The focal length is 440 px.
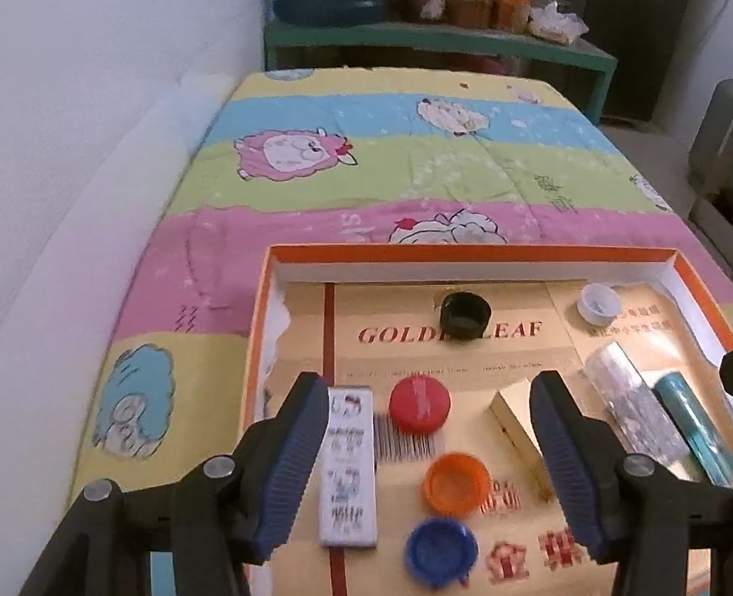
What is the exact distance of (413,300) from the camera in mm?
275

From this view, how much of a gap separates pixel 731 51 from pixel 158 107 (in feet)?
7.47

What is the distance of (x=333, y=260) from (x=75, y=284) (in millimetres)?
164

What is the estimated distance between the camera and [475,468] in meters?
0.19

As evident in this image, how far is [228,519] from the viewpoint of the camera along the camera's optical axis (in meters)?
0.07

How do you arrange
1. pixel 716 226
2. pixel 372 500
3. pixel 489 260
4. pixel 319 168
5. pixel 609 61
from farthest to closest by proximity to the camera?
pixel 716 226
pixel 609 61
pixel 319 168
pixel 489 260
pixel 372 500

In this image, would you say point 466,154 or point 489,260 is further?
point 466,154

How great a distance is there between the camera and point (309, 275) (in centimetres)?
27.5

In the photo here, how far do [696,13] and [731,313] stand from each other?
2.22 m

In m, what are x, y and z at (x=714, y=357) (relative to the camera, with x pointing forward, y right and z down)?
(0.230, 0.237, 0.047)

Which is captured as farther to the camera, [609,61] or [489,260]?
[609,61]

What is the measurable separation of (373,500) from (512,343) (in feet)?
0.42

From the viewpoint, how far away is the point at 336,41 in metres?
0.79

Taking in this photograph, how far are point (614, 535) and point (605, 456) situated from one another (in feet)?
0.07

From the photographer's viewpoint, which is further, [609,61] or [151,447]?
[609,61]

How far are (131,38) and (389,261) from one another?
0.26 metres

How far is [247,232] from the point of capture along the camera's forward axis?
320mm

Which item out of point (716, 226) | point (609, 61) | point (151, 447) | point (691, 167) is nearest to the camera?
point (151, 447)

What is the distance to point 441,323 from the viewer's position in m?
0.26

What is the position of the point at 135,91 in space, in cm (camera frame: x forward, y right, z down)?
(28.1, -18.8, -15.5)

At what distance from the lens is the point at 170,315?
0.26 meters

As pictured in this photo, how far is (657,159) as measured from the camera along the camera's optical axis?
1.59 m

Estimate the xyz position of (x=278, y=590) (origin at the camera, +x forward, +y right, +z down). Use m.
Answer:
(0.159, -0.043, 0.128)
